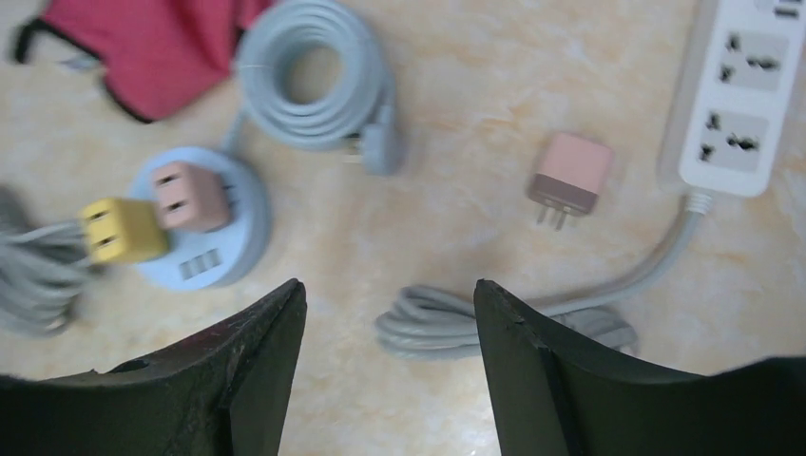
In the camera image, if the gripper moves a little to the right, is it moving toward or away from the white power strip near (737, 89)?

toward

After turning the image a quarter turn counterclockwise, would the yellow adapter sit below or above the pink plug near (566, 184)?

below

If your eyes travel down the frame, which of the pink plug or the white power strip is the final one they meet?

the pink plug

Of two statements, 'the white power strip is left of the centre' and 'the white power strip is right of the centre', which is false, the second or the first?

the first

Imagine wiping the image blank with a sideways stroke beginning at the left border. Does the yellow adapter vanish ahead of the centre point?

yes

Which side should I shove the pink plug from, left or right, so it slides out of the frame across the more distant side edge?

right

